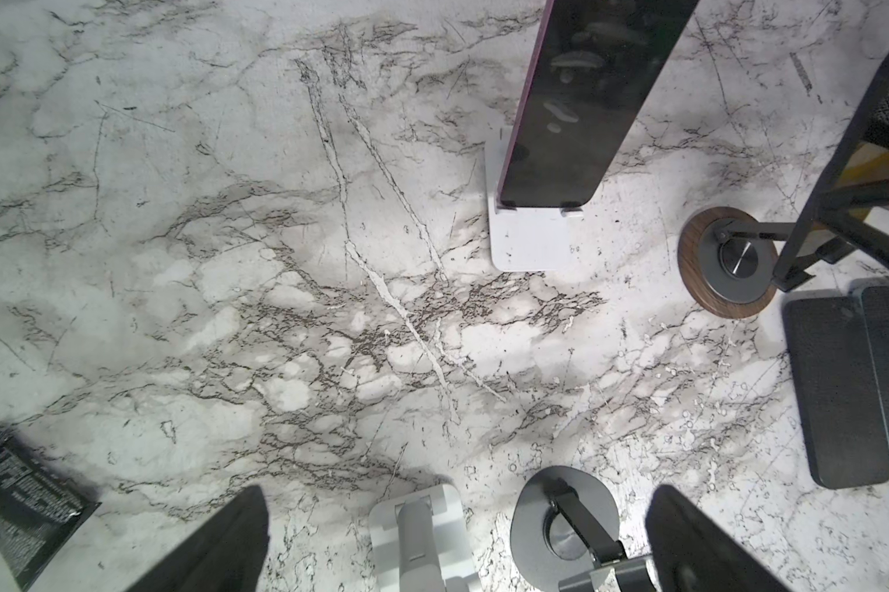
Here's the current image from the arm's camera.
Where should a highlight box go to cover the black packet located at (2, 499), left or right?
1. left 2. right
1
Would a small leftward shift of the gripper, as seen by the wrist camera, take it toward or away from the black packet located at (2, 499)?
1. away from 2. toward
2
